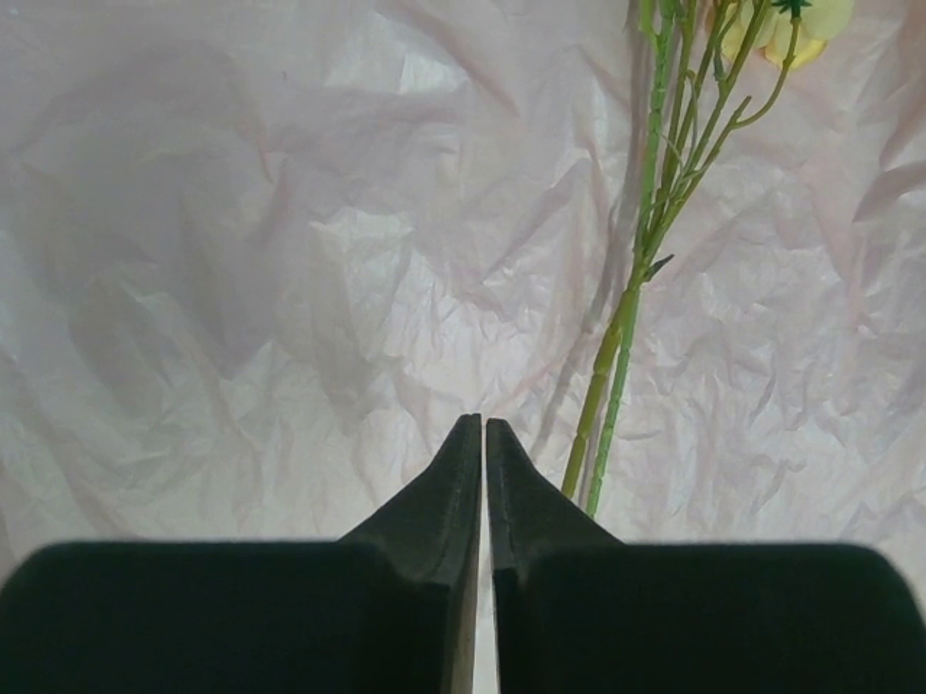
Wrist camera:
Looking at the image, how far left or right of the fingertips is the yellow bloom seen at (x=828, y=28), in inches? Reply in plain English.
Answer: Laterally, the yellow bloom seen at (x=828, y=28) lies away from the gripper tips by 5.8 in right.
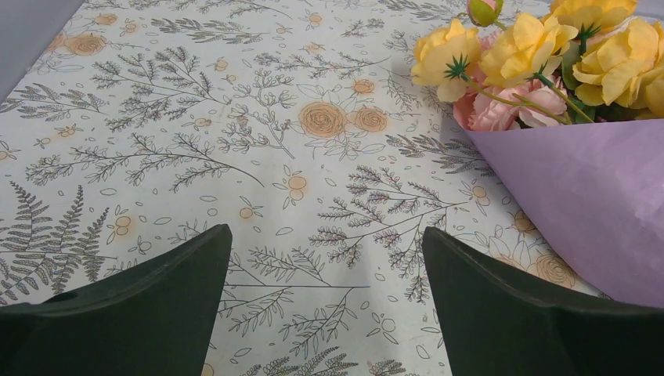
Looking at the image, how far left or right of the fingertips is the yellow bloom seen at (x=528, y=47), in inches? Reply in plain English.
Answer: Laterally, the yellow bloom seen at (x=528, y=47) lies away from the gripper tips by 5.1 in right.
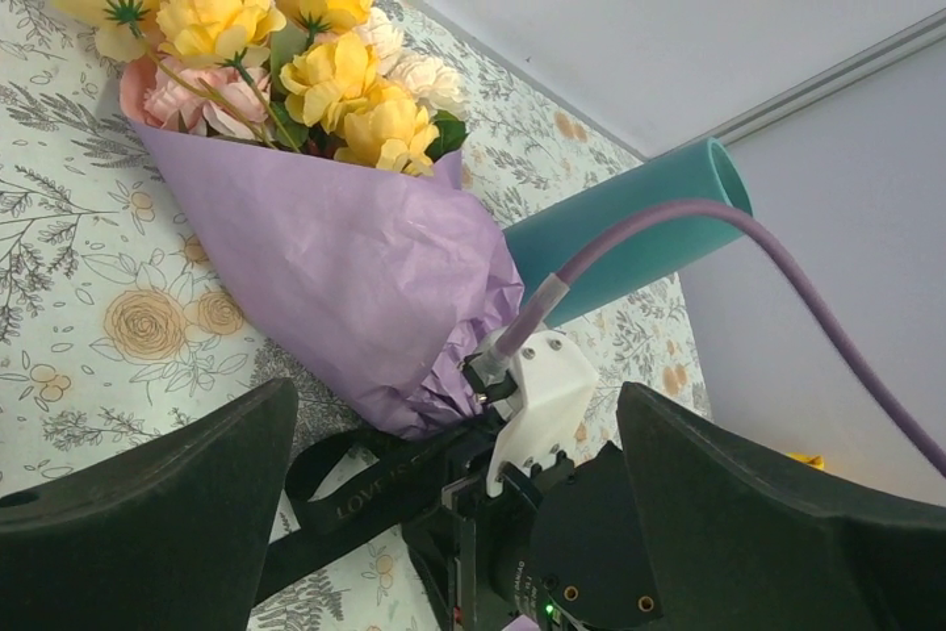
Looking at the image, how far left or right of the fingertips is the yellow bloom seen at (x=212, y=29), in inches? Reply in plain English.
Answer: Laterally, the yellow bloom seen at (x=212, y=29) lies away from the gripper tips by 4.9 in left.
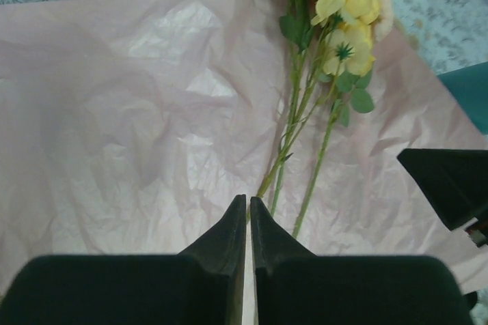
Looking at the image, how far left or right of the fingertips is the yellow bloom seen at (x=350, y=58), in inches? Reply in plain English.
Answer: Laterally, the yellow bloom seen at (x=350, y=58) lies away from the gripper tips by 4.3 in right.
